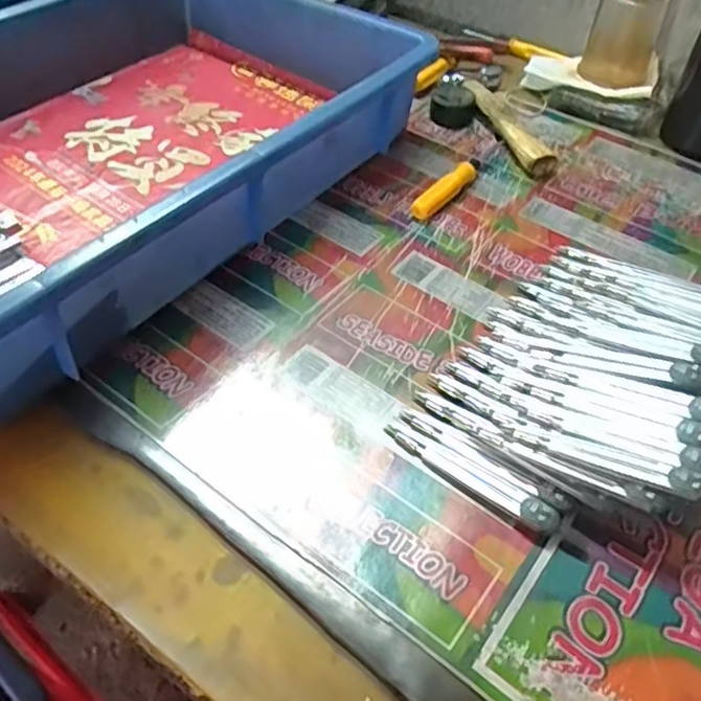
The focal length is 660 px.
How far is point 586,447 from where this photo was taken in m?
0.323

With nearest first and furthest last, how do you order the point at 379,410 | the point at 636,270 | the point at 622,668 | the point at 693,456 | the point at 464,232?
the point at 622,668
the point at 693,456
the point at 379,410
the point at 636,270
the point at 464,232

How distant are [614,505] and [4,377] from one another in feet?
0.978

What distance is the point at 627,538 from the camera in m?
0.319

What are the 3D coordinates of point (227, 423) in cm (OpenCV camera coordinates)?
(-6.5, 3.8, 35.0)

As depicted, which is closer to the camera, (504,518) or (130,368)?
(504,518)

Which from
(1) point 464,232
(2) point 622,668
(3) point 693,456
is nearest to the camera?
(2) point 622,668

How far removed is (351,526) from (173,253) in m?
0.180

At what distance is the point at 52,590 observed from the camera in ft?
3.018

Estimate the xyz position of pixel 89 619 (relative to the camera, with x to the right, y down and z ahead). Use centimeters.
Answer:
(-35.9, 37.0, 90.8)

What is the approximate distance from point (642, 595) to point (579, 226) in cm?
27.6

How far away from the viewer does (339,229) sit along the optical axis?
1.530 feet

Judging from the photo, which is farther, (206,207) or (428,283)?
(428,283)

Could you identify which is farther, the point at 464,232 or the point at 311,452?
the point at 464,232

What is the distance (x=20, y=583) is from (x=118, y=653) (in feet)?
0.560

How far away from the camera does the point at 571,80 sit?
0.594 m

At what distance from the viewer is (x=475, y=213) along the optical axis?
0.488 metres

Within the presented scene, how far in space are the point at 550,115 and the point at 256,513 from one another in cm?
46.0

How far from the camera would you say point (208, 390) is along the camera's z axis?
368 mm

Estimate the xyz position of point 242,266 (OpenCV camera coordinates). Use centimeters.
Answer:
(-7.1, -5.5, 43.2)

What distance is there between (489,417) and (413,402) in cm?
4.3

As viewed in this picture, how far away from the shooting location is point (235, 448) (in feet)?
1.111

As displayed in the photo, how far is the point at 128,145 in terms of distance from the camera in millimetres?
515
